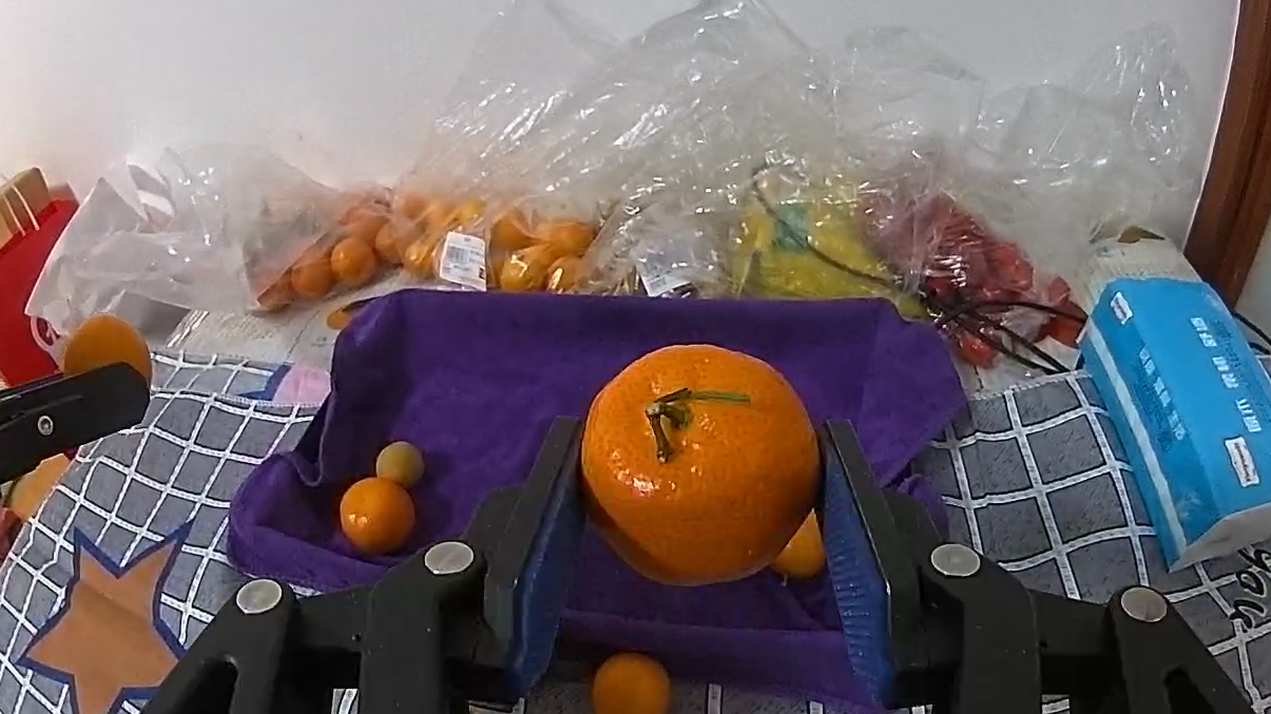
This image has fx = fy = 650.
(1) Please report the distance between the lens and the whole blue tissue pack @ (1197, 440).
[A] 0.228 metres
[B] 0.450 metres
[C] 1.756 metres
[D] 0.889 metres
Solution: [A] 0.228 metres
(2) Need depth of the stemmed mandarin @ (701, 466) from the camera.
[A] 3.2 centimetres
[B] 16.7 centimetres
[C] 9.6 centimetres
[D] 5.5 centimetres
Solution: [C] 9.6 centimetres
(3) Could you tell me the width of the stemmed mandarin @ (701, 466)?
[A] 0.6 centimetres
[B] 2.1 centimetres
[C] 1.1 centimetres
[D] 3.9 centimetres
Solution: [D] 3.9 centimetres
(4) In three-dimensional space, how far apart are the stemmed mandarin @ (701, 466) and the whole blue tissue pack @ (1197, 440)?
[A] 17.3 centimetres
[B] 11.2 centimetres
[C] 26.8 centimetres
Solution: [C] 26.8 centimetres
